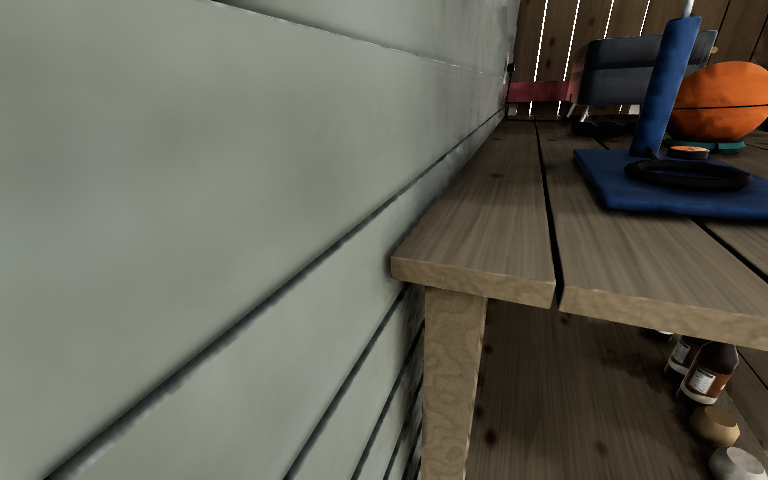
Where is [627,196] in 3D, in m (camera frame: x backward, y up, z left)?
(-0.360, 0.050, -0.280)

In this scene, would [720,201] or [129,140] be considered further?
[720,201]

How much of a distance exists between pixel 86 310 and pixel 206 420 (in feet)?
0.218

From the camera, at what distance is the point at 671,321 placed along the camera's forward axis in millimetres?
216

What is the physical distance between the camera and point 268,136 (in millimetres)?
137

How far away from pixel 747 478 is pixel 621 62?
1.015m

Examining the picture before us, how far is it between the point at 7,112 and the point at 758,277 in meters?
0.399

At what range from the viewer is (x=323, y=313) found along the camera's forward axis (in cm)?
19.9

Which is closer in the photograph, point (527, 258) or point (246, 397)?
point (246, 397)

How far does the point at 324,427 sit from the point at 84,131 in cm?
21.5

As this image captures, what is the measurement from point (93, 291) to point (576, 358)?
1076 mm

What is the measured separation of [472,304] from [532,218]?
12.7 cm

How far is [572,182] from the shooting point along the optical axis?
475 mm

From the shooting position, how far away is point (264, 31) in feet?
0.408

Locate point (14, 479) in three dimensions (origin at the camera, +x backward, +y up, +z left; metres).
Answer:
(-0.078, -0.060, 0.092)

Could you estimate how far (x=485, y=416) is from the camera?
74.8 cm

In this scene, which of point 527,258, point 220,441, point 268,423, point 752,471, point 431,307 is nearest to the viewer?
point 220,441

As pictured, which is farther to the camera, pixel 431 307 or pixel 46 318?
pixel 431 307

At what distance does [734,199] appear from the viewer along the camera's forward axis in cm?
33.8

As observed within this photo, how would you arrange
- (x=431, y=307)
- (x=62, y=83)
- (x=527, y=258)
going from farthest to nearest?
1. (x=431, y=307)
2. (x=527, y=258)
3. (x=62, y=83)

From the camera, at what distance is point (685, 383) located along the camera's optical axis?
0.743 m

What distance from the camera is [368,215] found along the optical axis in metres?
0.253

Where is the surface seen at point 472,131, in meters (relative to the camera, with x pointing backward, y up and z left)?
(-0.713, 0.247, -0.201)
